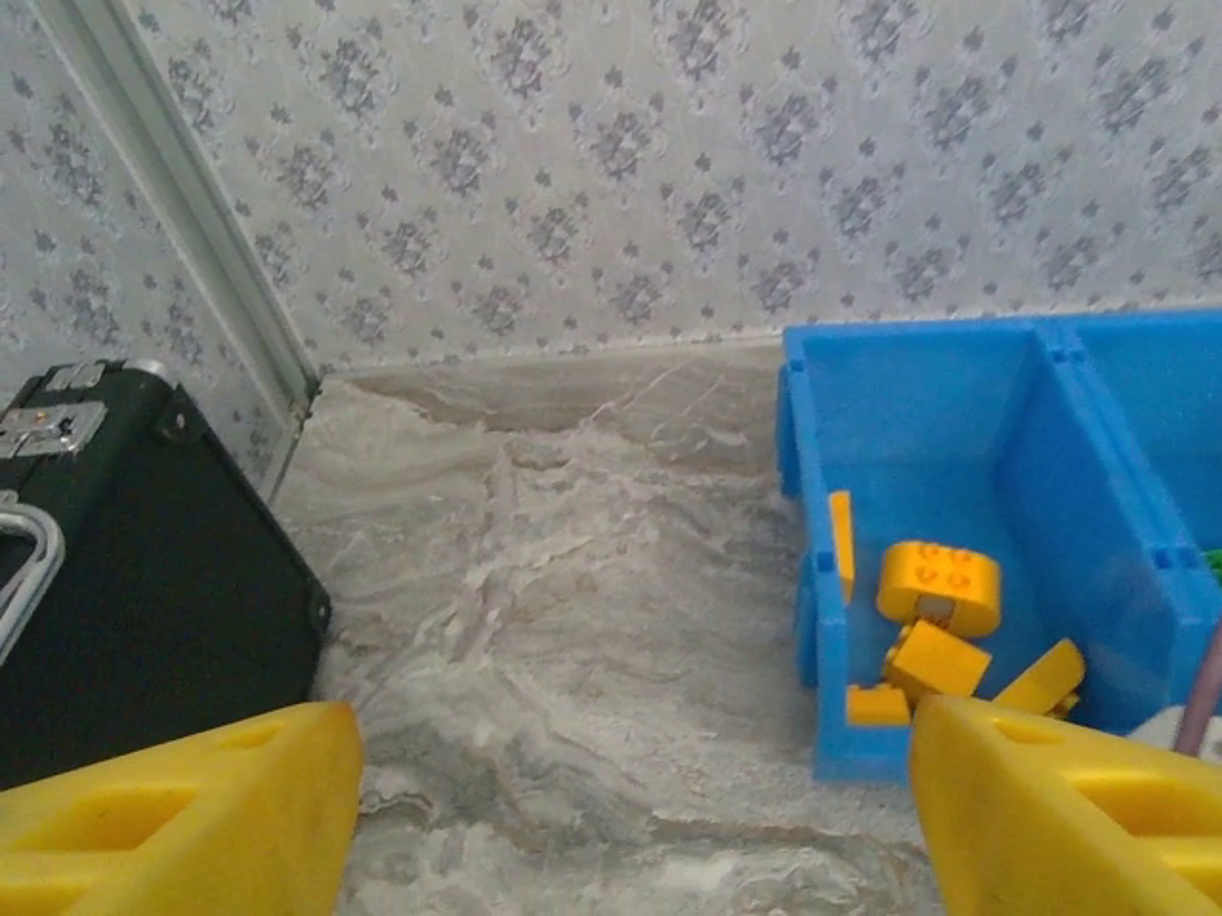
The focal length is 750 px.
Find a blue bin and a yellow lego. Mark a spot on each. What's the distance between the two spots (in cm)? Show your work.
Blue bin: at (969, 434), depth ≈ 48.0 cm
Yellow lego: at (948, 586), depth ≈ 39.9 cm
Offset in the image plane ≈ 9.8 cm
Depth offset = 48.0 - 39.9 = 8.1 cm
Distance = √(offset in the image plane² + depth offset²) = √(9.8² + 8.1²) = 12.7 cm
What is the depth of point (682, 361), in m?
0.614
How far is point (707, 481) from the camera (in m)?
0.522
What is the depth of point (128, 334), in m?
0.490
